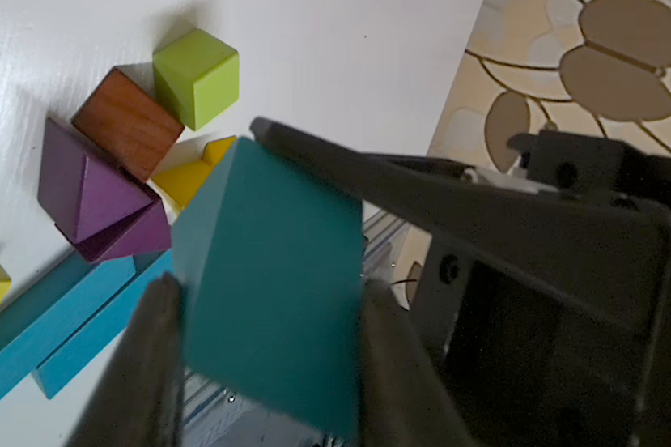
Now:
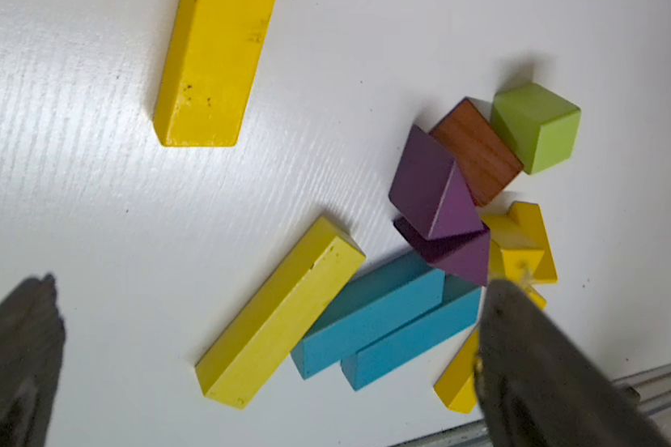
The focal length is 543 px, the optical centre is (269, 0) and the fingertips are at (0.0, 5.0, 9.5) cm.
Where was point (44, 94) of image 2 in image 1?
out of view
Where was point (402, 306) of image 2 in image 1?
[83, 302]
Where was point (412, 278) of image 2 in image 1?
[80, 278]
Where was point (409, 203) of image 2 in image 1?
[57, 205]
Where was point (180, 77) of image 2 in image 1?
out of view
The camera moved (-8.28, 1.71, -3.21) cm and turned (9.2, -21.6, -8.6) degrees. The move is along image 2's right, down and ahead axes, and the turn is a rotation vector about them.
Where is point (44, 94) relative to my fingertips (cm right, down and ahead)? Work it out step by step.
Match in image 1: out of view, so can't triangulate
Depth by eye ~ 17.7 cm
Right of the camera ~ -7.3 cm
Down from the camera ~ 2.9 cm
Offset = (right, down, depth) - fingertips = (-7.3, 2.9, 17.7) - (0.0, 5.0, 9.5) = (-7.3, -2.1, 8.2) cm
Between the fingers? no
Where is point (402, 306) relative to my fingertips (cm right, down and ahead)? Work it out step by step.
Match in image 1: (83, 302)
Lens distortion: small
With the camera's turn undone = (83, 302) rotated by (-9.2, 21.6, 8.6) degrees = (236, 382)
Disparity in x = 236 - 402 = -166 px
Pixels from centre = 236 - 269 = -33 px
Depth = (focal length * move right - pixels from centre * move ahead) / disparity = (543 * (-8.28) - (-33) * (-3.21)) / (-166) = (-4496.04 - 105.93) / (-166) = -4601.97 / (-166) = 27.7 cm
Right of the camera ~ 6.8 cm
Down from the camera ~ 14.6 cm
Offset = (right, down, depth) - fingertips = (6.8, 14.6, 27.7) - (0.0, 5.0, 9.5) = (6.8, 9.6, 18.2) cm
Between the fingers? no
